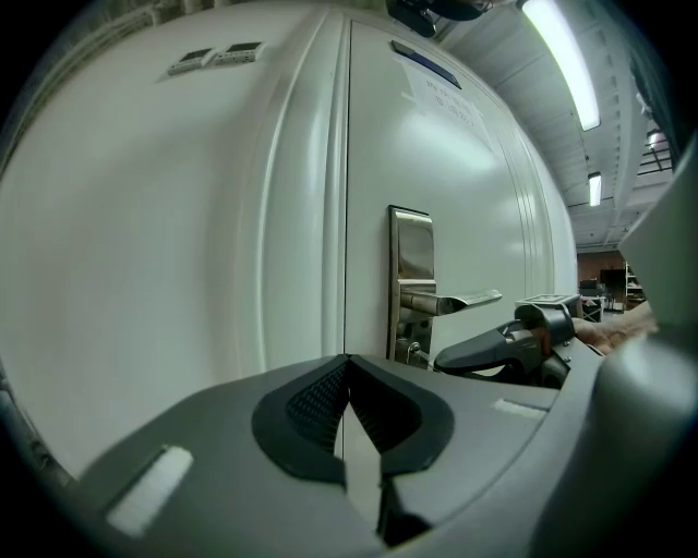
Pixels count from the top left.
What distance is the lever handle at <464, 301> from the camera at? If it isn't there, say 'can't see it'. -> 152 mm.
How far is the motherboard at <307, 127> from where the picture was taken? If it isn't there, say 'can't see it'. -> can't see it
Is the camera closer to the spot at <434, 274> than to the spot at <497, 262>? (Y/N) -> Y.
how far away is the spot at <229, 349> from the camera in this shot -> 141 mm.
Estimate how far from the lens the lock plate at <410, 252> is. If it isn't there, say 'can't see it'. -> 207 mm.
